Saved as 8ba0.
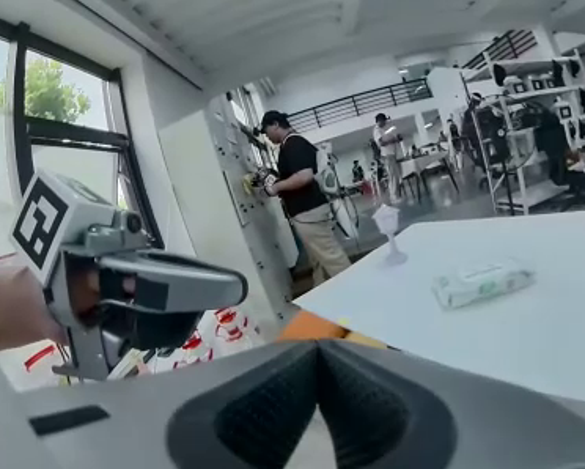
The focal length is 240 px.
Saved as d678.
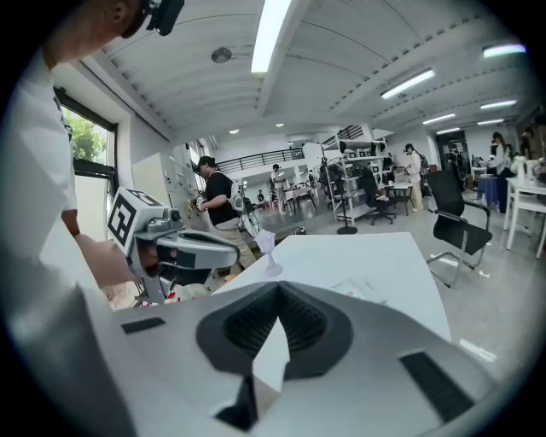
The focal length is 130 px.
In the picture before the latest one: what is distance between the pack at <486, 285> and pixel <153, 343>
53cm
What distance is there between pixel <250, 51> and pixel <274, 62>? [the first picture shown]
34cm
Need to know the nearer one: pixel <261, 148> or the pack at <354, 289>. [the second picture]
the pack at <354, 289>
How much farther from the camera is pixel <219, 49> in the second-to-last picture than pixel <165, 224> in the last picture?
210cm
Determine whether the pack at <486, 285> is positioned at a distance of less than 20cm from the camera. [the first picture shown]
no
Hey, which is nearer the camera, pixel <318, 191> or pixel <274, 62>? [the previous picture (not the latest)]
pixel <318, 191>
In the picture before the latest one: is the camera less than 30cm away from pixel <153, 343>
yes
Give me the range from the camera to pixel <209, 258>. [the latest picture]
15cm
